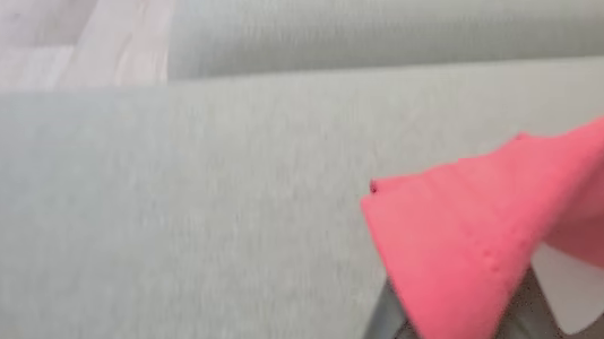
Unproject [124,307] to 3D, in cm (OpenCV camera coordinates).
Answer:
(-7.3, 5.9, 26.4)

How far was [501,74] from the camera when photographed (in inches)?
15.91

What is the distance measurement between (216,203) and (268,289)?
0.07 meters

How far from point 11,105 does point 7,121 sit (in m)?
0.02

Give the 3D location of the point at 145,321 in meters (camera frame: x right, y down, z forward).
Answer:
(-0.063, 0.063, 0.257)

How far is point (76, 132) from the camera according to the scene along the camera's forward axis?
1.240 ft

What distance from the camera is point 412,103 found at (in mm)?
377

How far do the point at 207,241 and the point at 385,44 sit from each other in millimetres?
351

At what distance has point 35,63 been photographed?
1.21 m

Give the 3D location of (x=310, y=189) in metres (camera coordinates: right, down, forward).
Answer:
(0.005, 0.011, 0.311)

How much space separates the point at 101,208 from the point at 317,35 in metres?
0.32

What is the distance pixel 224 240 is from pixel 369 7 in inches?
14.54

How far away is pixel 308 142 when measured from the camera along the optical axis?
347 mm

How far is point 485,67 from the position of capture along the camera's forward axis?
1.361ft

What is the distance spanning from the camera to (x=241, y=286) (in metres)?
0.27

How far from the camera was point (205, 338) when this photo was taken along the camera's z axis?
0.25 m

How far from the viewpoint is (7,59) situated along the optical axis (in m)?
1.22
